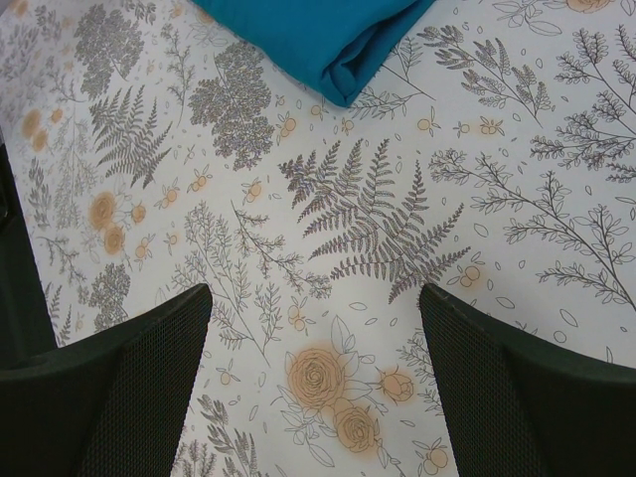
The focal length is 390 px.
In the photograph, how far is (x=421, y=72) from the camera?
0.275 meters

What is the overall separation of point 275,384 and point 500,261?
17.2 centimetres

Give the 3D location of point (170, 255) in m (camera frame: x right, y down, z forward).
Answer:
(-0.132, 0.012, 0.348)

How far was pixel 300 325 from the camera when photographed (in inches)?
10.98

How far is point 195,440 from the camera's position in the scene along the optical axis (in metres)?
0.300

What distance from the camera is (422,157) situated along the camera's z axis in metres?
0.262

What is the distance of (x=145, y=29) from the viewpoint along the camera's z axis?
43.0 cm

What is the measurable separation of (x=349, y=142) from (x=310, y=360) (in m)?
0.159

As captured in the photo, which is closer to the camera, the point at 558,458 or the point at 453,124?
the point at 558,458

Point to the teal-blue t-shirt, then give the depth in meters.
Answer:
(318,35), 0.273 meters

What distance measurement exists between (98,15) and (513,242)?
540 millimetres

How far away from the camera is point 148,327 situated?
99 mm

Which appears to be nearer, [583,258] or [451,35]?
[583,258]

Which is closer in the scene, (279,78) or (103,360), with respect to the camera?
(103,360)

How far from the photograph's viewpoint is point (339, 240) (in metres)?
0.278

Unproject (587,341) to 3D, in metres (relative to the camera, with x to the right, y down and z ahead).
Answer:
(0.142, 0.052, 0.204)

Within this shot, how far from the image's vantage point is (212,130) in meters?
0.354

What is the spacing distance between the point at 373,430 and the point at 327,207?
153 mm
